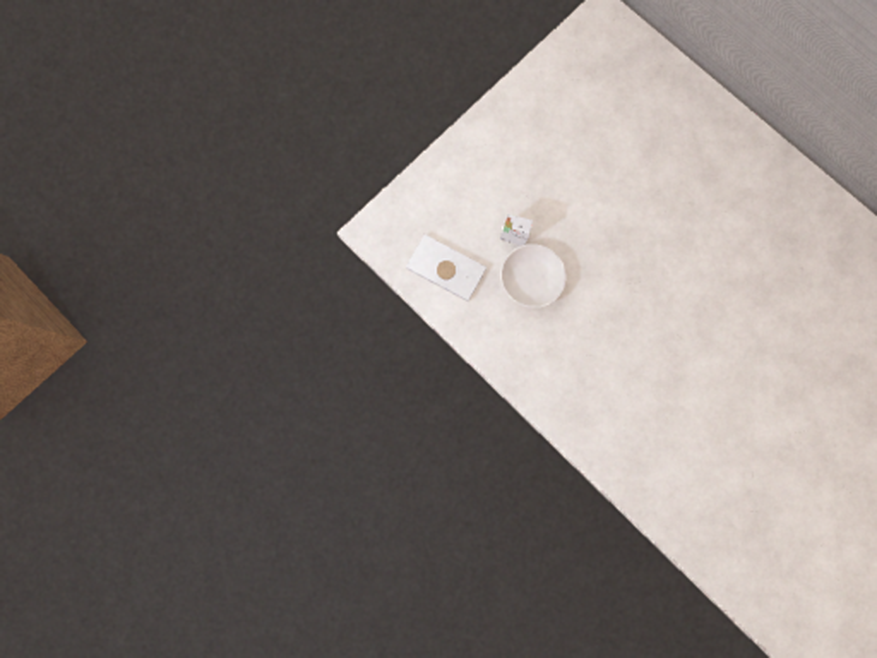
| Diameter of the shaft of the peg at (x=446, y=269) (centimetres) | 3.4 |
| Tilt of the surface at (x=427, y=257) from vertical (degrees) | 89 |
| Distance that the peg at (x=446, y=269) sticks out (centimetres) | 0.7 |
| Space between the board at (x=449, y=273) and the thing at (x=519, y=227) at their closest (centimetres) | 6.1 |
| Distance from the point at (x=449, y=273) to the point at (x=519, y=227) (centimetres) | 14.4 |
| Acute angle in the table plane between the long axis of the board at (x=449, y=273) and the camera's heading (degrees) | 64 |
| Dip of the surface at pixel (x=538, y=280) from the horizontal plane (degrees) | 1 |
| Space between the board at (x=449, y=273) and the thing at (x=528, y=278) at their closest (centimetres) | 2.7 |
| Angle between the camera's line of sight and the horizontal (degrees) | 80 |
